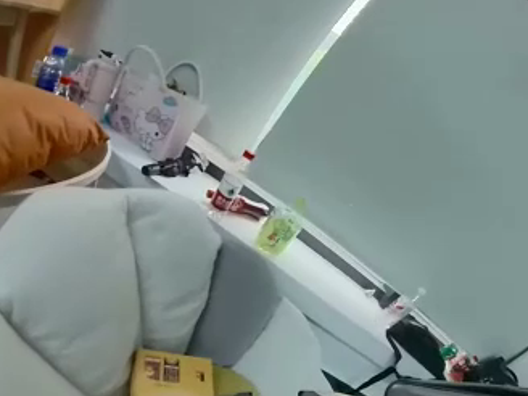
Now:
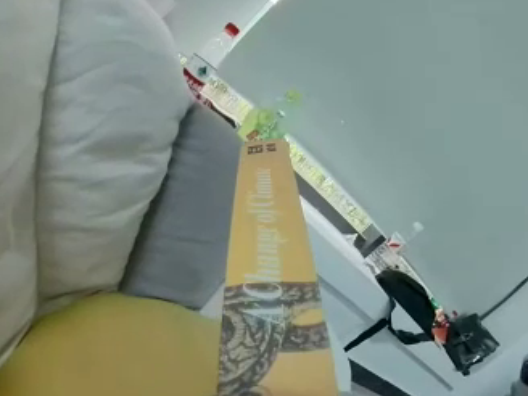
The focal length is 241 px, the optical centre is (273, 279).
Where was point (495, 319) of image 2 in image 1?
[522, 363]
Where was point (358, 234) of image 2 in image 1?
[377, 288]
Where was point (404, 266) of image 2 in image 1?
[420, 317]
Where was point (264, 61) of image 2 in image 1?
[282, 161]
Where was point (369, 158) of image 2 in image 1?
[378, 232]
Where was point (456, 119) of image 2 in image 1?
[462, 186]
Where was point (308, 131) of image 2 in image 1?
[321, 215]
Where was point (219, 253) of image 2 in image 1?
[244, 336]
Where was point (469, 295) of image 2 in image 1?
[494, 339]
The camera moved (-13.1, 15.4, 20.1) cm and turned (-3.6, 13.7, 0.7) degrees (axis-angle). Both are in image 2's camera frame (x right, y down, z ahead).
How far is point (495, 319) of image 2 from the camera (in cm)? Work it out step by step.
Same point in image 1: (522, 363)
Lens distortion: too large to triangulate
Depth by eye ≈ 113.1 cm
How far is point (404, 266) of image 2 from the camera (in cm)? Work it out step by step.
Same point in image 1: (420, 317)
Lens distortion: too large to triangulate
Depth by eye ≈ 93.7 cm
